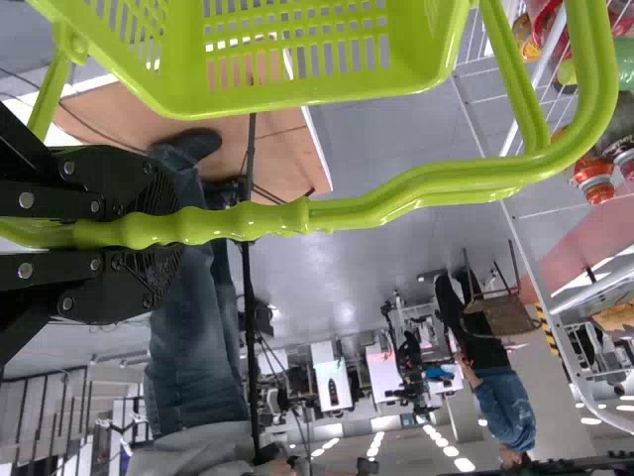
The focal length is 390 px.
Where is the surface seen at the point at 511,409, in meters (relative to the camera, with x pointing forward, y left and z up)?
(2.895, -1.466, -1.314)

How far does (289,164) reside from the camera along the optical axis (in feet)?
5.148

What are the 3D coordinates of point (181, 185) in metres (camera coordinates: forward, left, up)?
(1.252, 0.433, 0.155)

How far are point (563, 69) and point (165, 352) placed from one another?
1.036 m

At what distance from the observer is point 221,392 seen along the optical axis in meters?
1.065

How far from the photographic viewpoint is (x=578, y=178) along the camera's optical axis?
598 millimetres

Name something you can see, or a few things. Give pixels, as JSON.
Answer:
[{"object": "basket", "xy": [188, 59]}]

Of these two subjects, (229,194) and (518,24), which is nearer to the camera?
(518,24)

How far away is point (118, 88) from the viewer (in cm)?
113.2

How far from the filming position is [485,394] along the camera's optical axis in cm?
291.9

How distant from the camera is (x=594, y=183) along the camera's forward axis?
0.582 m

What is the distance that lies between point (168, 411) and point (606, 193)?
104.4 centimetres

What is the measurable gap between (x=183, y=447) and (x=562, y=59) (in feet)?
3.476

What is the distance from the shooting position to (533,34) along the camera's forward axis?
2.162 ft

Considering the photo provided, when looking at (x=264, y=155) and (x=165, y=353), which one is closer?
(x=165, y=353)

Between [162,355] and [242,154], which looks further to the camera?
[242,154]

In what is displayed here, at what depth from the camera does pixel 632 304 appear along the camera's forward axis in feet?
1.624

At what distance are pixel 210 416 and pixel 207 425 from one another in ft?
0.112
